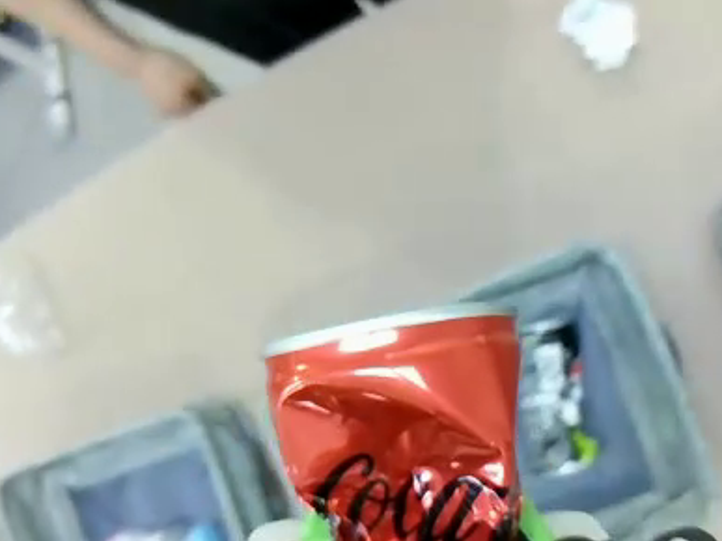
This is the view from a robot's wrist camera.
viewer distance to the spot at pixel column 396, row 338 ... 11.8 cm.
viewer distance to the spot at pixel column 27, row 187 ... 194.7 cm.
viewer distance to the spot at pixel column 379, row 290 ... 57.2 cm.
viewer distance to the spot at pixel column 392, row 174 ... 57.7 cm.
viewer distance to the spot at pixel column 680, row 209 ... 49.0 cm.
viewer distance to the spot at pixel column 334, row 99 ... 60.2 cm.
